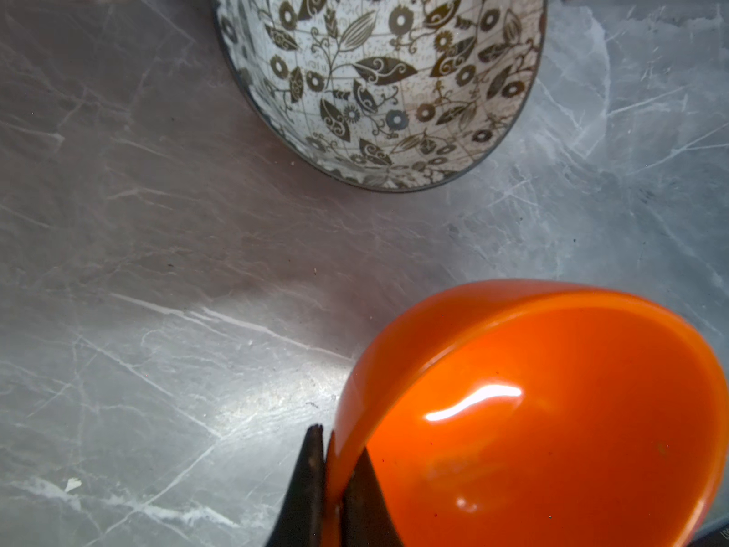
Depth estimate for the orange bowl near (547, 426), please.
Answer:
About 4.7 inches
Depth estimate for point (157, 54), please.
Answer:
About 4.9 inches
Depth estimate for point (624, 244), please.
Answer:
About 8.9 inches
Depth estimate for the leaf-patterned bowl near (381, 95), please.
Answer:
About 5.9 inches
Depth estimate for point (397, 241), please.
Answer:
About 6.8 inches
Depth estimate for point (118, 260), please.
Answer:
About 5.2 inches
